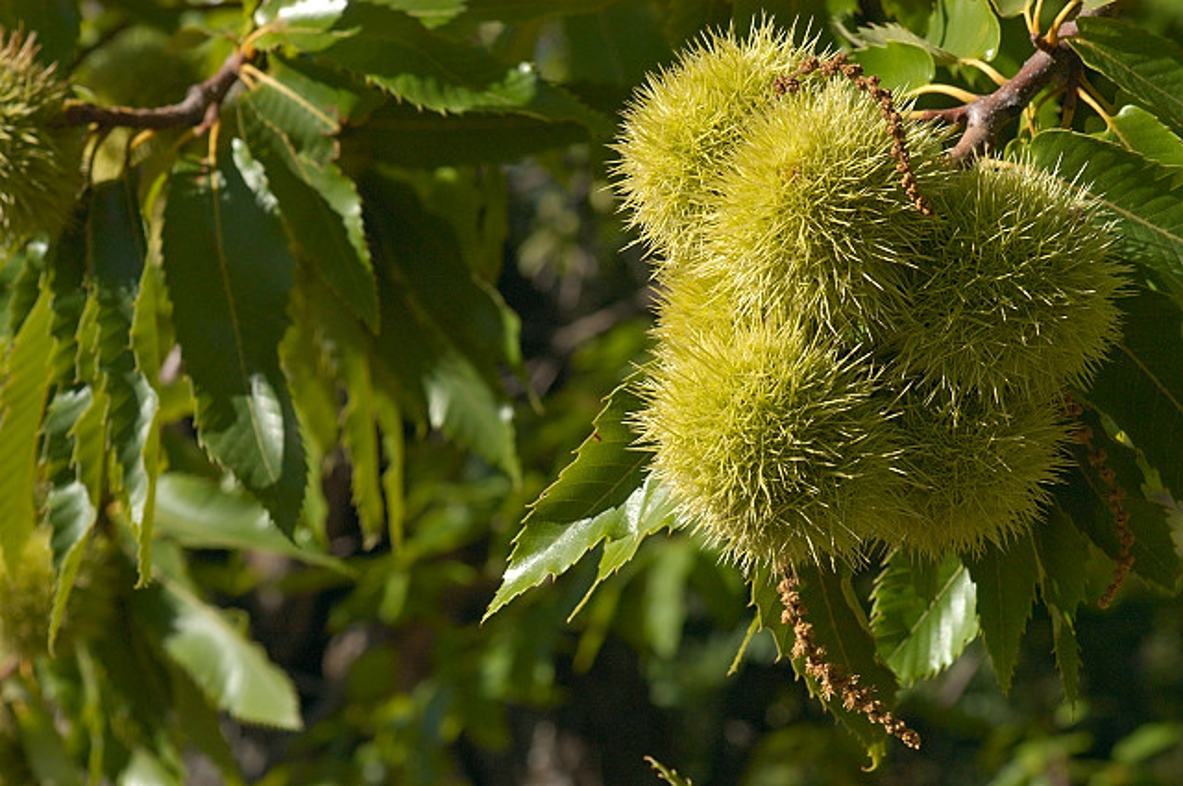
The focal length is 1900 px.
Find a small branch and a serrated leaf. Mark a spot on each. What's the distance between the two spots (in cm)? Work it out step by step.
Small branch: at (167, 115), depth ~ 56.6 cm
Serrated leaf: at (237, 326), depth ~ 54.3 cm
Offset in the image plane ~ 6.8 cm
Depth offset = 56.6 - 54.3 = 2.3 cm
Total distance = sqrt(offset in the image plane**2 + depth offset**2) = sqrt(6.8**2 + 2.3**2) = 7.2 cm
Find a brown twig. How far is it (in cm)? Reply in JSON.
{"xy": [1109, 498], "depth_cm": 44.2}
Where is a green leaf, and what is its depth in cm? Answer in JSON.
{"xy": [119, 356], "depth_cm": 54.4}
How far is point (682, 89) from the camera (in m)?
0.427
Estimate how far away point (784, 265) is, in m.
0.405
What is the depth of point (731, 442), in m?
0.401
